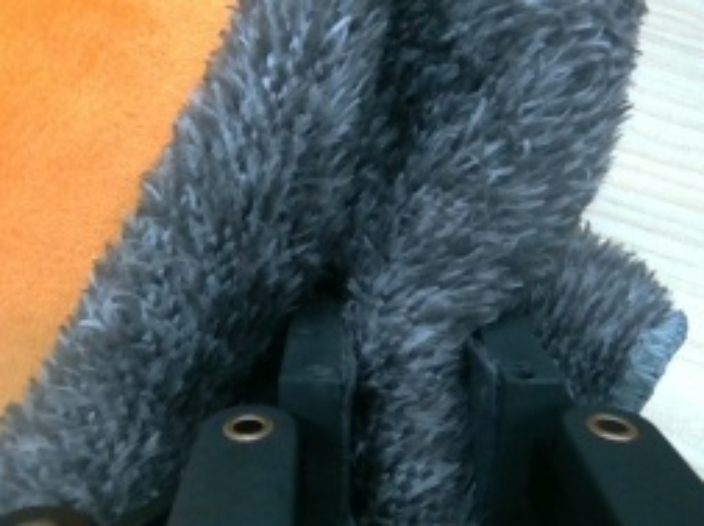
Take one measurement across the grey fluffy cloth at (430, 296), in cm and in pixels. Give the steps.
True span ≈ 8.2 cm
Opposite edges: (160, 165), (644, 400)
Span in the image = √((644 − 160)² + (400 − 165)²) = 538 px
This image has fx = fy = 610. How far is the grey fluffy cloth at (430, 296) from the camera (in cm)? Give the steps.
Distance = focal length × true span / span in the image = 610 × 8.2 / 538 = 9.3 cm
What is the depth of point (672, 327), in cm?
9.7
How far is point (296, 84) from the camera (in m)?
0.078
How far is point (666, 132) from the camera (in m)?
0.237
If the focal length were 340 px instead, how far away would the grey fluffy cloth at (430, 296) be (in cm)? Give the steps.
Distance = focal length × true span / span in the image = 340 × 8.2 / 538 = 5.2 cm
